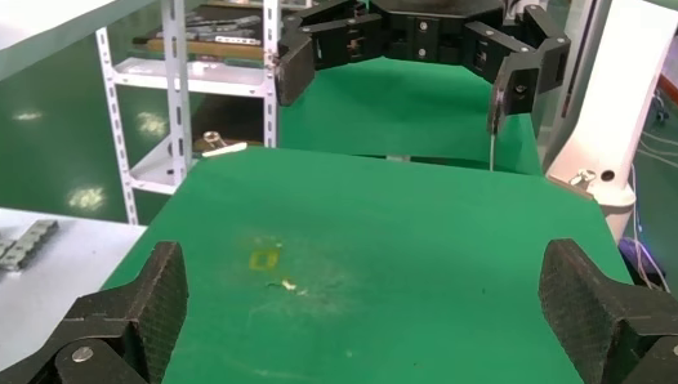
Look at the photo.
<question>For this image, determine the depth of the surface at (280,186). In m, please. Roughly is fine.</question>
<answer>0.80m</answer>
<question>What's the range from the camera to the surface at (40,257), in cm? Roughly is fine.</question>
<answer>78cm</answer>
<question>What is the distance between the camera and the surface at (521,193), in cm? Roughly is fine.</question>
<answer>83cm</answer>
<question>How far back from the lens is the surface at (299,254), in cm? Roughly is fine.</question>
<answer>67cm</answer>
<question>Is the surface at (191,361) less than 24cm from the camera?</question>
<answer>no</answer>
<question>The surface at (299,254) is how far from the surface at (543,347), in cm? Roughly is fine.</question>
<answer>29cm</answer>
